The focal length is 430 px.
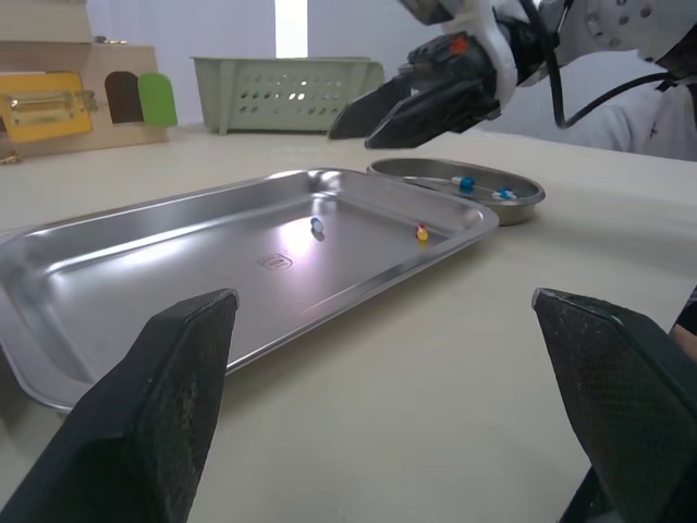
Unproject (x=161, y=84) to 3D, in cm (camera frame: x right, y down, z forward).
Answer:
(-27.5, -25.3, 60.0)

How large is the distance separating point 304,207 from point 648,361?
35.3 centimetres

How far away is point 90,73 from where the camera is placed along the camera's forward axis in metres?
0.557

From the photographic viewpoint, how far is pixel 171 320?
0.246 feet

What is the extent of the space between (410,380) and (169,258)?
0.192 m

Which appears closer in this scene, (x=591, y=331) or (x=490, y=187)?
(x=591, y=331)

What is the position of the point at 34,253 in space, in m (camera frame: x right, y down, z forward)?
(-0.208, -0.006, 0.272)

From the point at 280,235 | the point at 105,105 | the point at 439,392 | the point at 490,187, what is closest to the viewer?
the point at 439,392

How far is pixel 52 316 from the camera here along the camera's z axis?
0.742ft

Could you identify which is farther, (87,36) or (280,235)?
(87,36)

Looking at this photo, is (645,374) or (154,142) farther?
(154,142)

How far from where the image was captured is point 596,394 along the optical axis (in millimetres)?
79

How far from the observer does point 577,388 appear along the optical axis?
0.085m

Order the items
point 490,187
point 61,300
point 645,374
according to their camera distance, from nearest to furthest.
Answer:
1. point 645,374
2. point 61,300
3. point 490,187

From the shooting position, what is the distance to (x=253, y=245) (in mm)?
321

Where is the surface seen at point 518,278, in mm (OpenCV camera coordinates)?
(111, 11, 287)

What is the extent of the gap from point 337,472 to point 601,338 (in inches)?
4.20

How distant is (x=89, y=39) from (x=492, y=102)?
0.517 m

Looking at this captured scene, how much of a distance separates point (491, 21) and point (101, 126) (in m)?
0.545

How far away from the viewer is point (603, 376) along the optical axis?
0.250ft

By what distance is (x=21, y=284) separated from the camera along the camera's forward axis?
25.2 centimetres

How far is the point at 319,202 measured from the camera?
41.2cm

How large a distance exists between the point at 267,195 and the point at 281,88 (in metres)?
0.350
